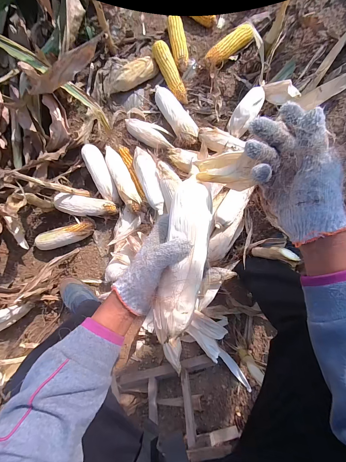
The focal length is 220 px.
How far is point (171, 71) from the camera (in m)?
0.75
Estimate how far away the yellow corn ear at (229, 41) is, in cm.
78.4
